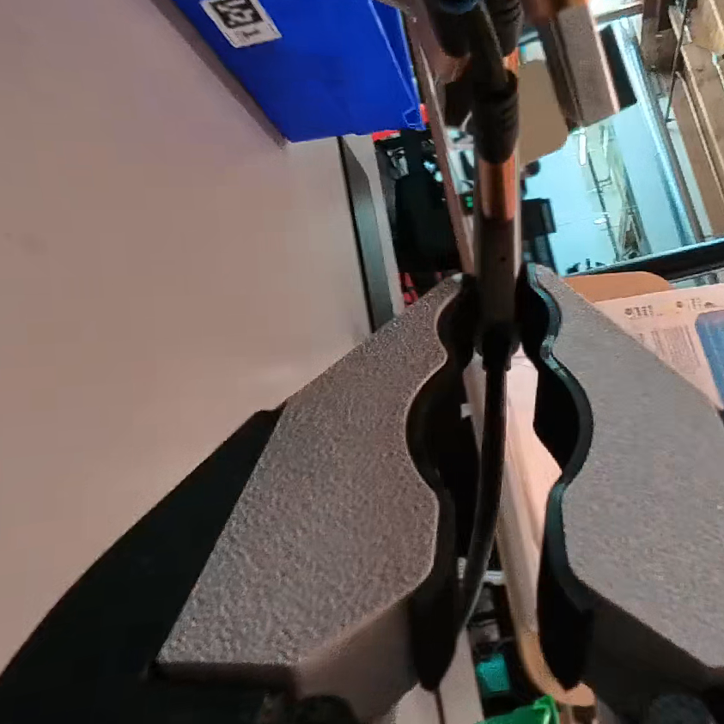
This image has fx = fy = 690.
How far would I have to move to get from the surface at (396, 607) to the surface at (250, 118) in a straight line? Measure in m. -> Approx. 0.453 m.
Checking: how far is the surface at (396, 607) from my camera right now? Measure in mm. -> Approx. 70 mm.
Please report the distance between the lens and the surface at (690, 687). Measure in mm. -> Approx. 59 mm.
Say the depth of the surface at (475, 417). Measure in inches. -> Approx. 21.7 in.
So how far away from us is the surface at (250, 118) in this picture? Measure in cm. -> Approx. 47.7 cm.
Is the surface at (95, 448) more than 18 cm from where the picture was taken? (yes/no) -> Yes.
